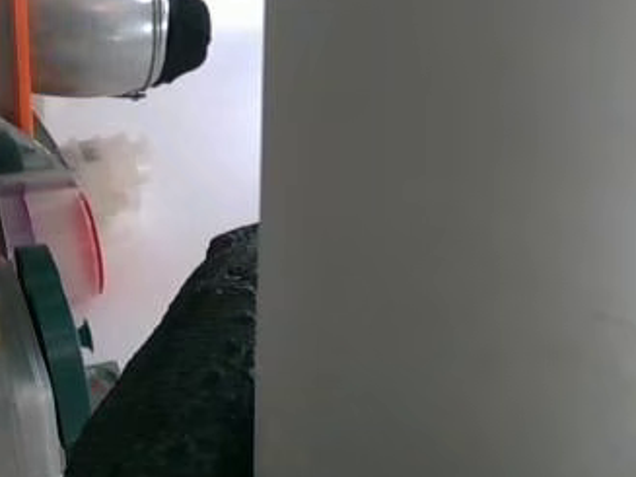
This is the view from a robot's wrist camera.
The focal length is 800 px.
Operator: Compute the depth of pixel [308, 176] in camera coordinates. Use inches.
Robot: The depth is 2.2 in.
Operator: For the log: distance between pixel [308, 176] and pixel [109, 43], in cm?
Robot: 136.1 cm
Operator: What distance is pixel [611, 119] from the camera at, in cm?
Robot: That's 5.3 cm.
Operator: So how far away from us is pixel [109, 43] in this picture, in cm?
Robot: The depth is 133.2 cm.
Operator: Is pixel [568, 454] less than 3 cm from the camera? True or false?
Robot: False.
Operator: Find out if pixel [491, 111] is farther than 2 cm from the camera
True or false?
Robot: True.
